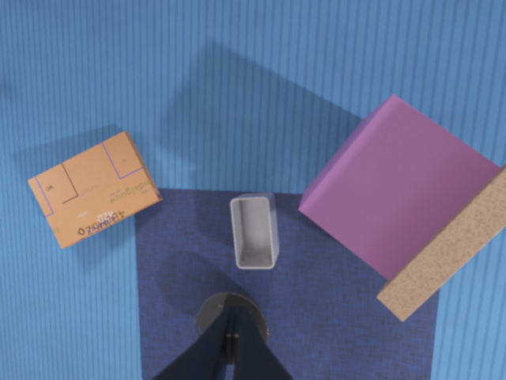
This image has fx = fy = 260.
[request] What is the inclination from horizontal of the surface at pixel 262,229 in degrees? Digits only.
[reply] 0
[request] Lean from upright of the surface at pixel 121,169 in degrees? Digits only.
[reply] 76
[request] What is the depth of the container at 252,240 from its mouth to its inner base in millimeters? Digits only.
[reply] 38
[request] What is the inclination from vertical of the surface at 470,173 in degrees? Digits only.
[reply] 90
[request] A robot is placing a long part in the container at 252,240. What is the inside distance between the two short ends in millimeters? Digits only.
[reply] 74
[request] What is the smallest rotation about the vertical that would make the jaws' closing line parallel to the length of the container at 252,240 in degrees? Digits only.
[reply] 85
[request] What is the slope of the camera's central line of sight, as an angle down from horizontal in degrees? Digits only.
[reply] 75
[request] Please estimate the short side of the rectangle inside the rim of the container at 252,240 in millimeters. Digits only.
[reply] 38
